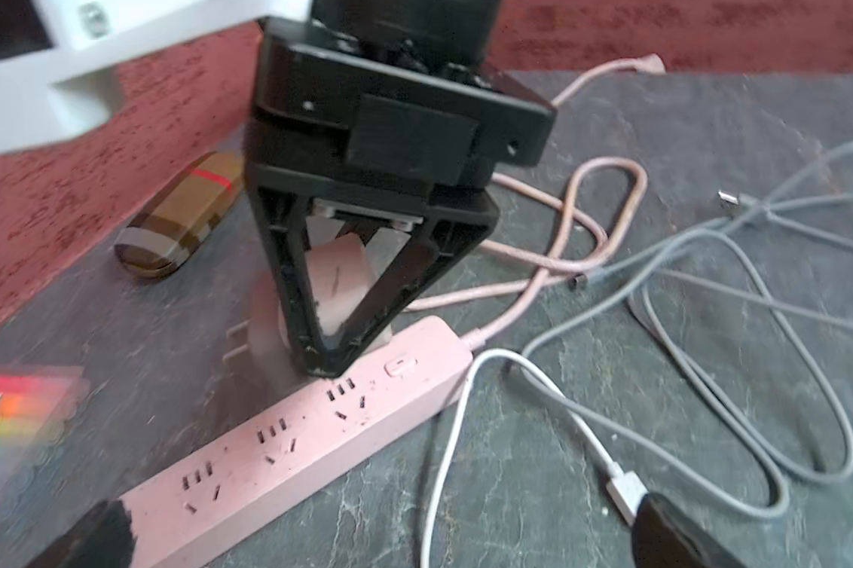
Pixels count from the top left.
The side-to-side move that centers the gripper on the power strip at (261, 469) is 6.0 centimetres to the left.
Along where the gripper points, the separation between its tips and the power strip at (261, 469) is 11.9 centimetres.
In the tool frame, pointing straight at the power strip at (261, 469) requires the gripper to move down.
